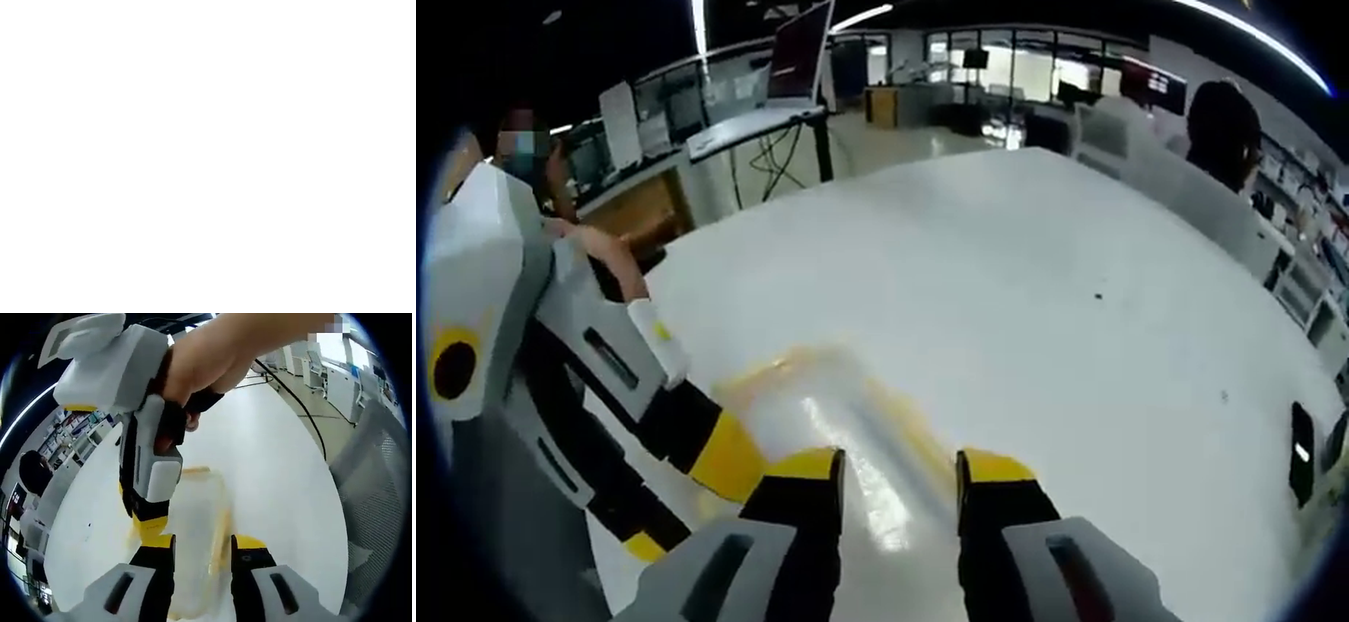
Q1. Compute the depth of the white tabletop located at column 270, row 474 in camera coordinates. Tell me briefly.
A1. Approximately 0.221 m.

Q2. Compute the depth of the spot at pixel column 172, row 383 in camera coordinates. Tell me briefly.
A2. Approximately 0.067 m.

Q3. Compute the depth of the spot at pixel column 240, row 363 in camera coordinates. Tell me briefly.
A3. Approximately 0.071 m.

Q4. Compute the depth of the spot at pixel column 281, row 480 in camera coordinates. Tell me briefly.
A4. Approximately 0.206 m.

Q5. Compute the depth of the spot at pixel column 234, row 528 in camera coordinates. Tell me briefly.
A5. Approximately 0.183 m.

Q6. Compute the depth of the spot at pixel column 162, row 399 in camera coordinates. Tell me briefly.
A6. Approximately 0.069 m.

Q7. Which is at a greater distance from the camera, the spot at pixel column 297, row 380 or the spot at pixel column 164, row 526? Tell me briefly.
A7. The spot at pixel column 297, row 380, I'd say.

